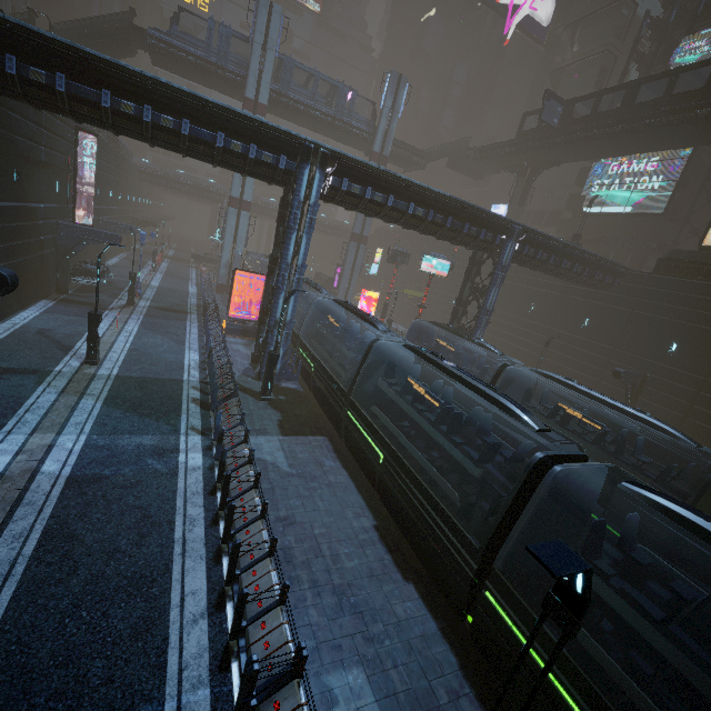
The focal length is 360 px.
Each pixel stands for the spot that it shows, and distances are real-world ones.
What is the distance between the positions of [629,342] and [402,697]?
3023cm

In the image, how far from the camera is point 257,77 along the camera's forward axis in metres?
33.7

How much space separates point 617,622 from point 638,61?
5383 cm

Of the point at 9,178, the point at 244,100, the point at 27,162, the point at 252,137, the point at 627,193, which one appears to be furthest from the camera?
the point at 627,193

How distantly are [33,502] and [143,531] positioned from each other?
287 cm

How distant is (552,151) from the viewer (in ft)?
124

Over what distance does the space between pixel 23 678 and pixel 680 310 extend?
35.2 m

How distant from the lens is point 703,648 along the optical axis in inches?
234

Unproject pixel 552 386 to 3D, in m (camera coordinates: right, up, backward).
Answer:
(18.32, -2.84, -33.03)

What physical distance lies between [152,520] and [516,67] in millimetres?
81931

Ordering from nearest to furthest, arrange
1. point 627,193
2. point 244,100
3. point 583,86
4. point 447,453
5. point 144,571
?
point 144,571, point 447,453, point 244,100, point 627,193, point 583,86

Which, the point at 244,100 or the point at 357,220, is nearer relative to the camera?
the point at 244,100

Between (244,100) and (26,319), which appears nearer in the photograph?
(26,319)

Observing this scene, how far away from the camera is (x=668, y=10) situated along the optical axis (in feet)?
126

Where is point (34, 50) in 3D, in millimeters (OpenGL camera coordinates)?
(-10805, 10280, -11984)

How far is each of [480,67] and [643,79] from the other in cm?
5223

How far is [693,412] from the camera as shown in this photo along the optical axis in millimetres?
23781

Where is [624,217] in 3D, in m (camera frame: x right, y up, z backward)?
(30.38, 15.60, -40.09)

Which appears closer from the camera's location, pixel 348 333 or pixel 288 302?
pixel 348 333

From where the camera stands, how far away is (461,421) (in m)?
10.5

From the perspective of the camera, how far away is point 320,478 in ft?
42.1

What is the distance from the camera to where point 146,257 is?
50.6 m

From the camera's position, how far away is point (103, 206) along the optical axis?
1480 inches
